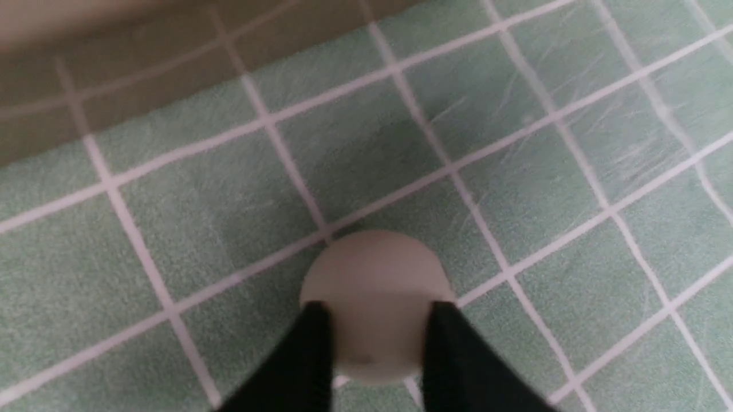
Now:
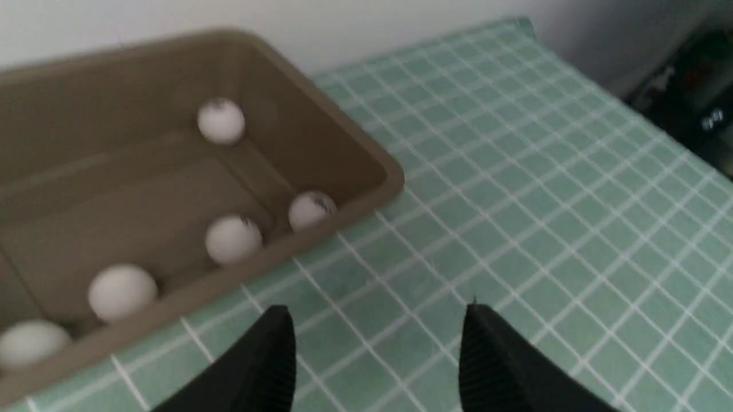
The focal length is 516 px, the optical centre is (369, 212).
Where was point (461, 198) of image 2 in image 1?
out of view
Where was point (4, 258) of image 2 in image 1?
out of view
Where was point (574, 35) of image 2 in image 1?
out of view
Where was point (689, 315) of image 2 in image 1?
out of view
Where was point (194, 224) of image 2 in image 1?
out of view
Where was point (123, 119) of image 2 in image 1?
out of view
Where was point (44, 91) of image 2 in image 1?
out of view
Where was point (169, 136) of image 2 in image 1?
out of view
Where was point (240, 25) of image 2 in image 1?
out of view
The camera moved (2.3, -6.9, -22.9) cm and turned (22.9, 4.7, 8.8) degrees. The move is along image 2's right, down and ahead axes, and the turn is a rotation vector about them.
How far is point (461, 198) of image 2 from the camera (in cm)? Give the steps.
Match in image 1: out of view, so can't triangulate
Depth by eye ≈ 56.8 cm
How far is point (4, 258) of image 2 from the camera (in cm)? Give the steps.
Match in image 1: out of view, so can't triangulate
Depth by eye ≈ 37.4 cm
